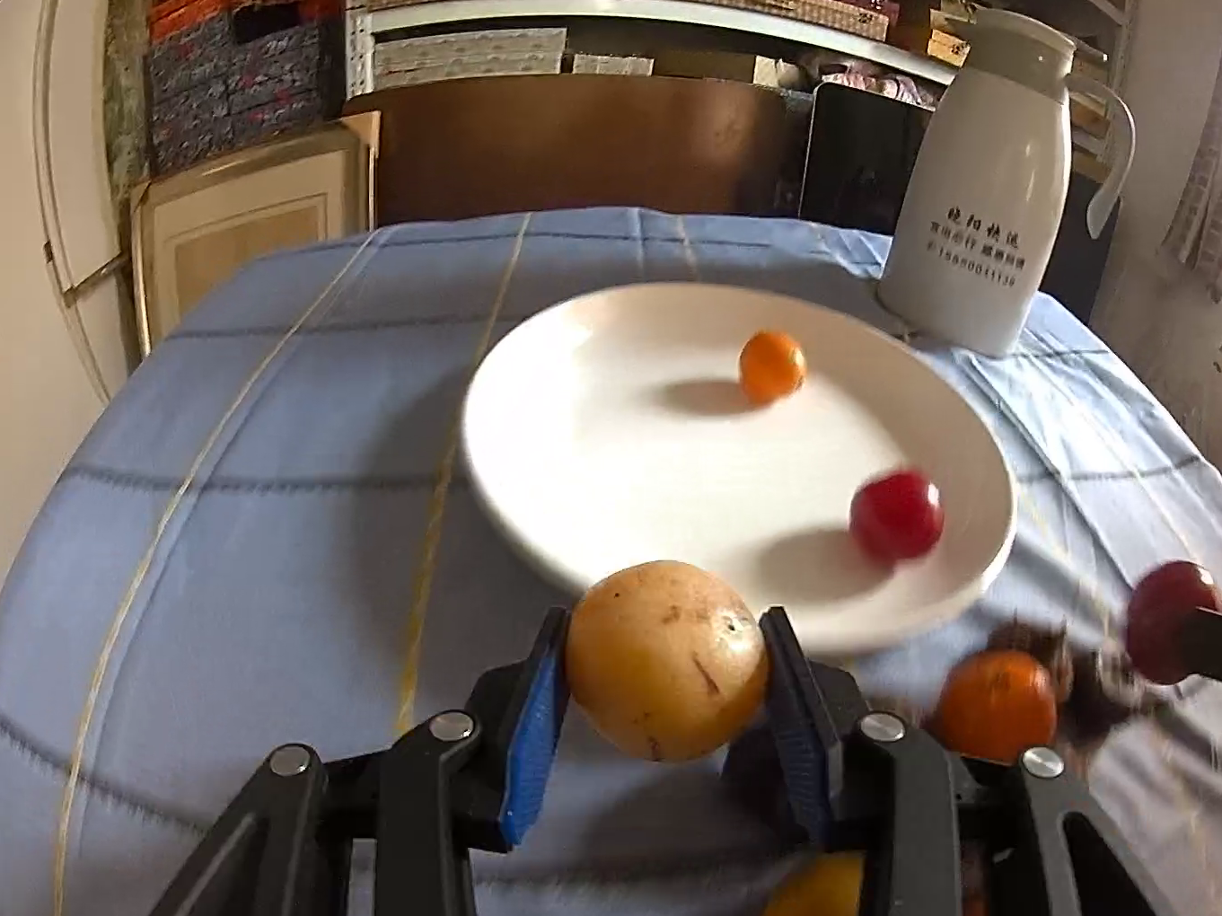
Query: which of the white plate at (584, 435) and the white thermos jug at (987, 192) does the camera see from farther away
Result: the white thermos jug
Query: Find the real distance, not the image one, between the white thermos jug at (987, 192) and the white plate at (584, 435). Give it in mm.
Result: 348 mm
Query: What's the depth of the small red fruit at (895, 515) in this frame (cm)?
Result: 20 cm
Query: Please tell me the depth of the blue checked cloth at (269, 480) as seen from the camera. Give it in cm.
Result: 22 cm
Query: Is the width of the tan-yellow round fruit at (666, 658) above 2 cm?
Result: yes
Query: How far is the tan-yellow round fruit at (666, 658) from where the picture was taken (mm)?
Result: 95 mm
